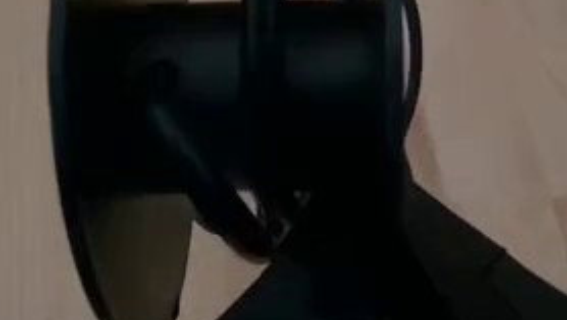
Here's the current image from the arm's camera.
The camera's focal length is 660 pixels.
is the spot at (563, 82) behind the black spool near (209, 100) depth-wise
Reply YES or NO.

YES

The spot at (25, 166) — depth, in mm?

323 millimetres

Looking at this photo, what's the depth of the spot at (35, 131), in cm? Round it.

33 centimetres

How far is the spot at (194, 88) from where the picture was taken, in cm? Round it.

10 centimetres

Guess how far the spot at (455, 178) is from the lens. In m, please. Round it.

0.29 metres

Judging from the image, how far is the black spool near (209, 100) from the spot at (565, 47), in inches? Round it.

10 inches

